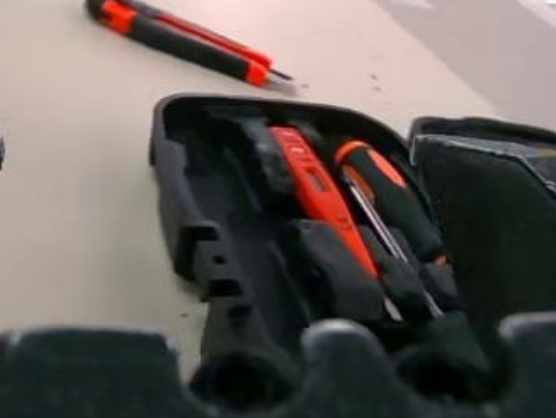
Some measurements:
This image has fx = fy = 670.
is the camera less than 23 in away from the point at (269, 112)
yes
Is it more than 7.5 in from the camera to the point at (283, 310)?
yes
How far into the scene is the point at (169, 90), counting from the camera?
15.1 in
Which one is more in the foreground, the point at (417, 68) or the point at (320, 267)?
the point at (320, 267)
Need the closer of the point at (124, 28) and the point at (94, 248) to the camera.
the point at (94, 248)
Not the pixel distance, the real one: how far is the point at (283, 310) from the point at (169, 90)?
6.9 in
